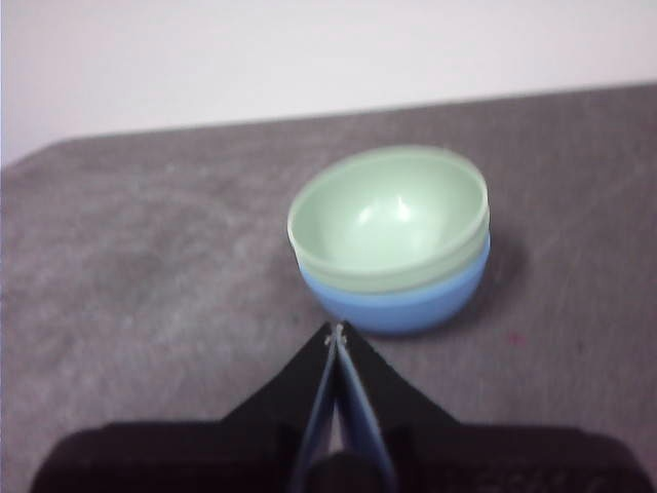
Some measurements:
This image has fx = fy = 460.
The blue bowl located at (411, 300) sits 279 millimeters from the camera.
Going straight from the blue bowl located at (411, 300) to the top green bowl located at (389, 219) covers 121 millimeters.
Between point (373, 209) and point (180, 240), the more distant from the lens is point (180, 240).
